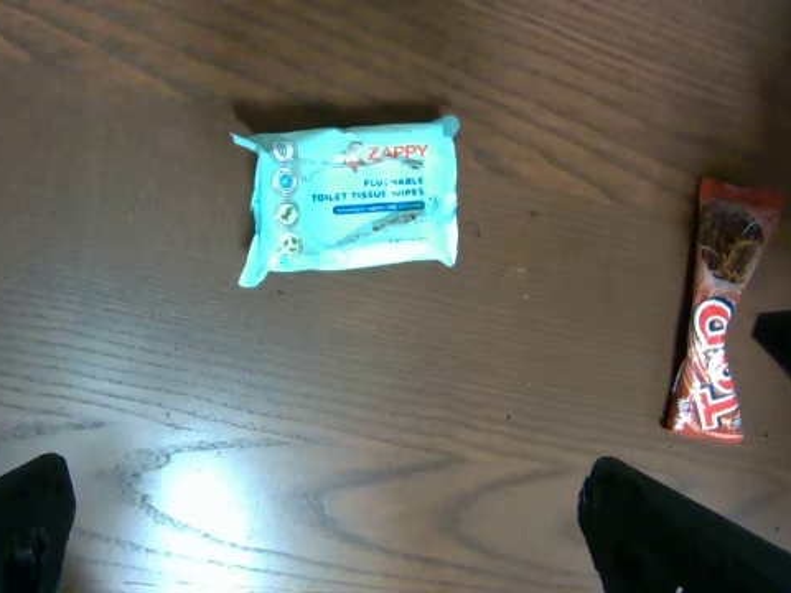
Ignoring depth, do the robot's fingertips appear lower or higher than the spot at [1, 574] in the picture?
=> In the picture, the robot's fingertips appear higher than the spot at [1, 574].
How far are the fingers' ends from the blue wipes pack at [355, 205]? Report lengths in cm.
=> 19.8 centimeters away.
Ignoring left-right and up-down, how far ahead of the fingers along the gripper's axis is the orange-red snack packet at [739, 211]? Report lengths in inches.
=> 11.1 inches along the approach axis.
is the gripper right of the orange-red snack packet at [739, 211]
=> nope
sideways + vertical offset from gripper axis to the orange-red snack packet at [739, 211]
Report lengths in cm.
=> It's 28.6 centimeters right and 3.5 centimeters down in the gripper's frame.
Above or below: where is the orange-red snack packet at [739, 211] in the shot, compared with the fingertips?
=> The orange-red snack packet at [739, 211] appears above the fingertips in the shot.
